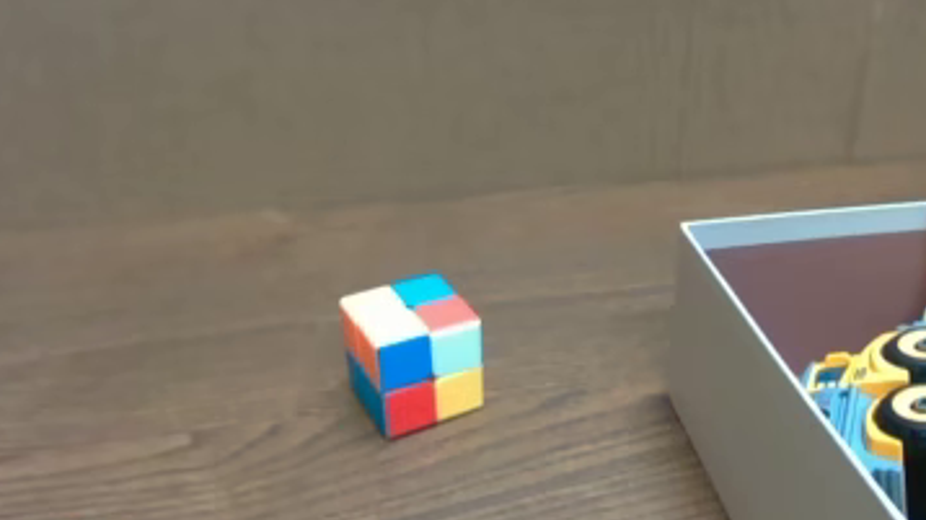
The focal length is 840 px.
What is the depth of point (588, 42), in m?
0.584
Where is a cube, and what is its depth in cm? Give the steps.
Location: (409, 322)
Endpoints: (395, 282), (436, 423)
Apparent size = √((436 − 395)² + (423 − 282)²) = 147 px
Physical size ≈ 6.8 cm
Depth = focal length × physical size ÷ apparent size = 840 × 6.8 ÷ 147 = 38.9 cm
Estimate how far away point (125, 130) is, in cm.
55.2
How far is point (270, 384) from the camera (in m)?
0.417
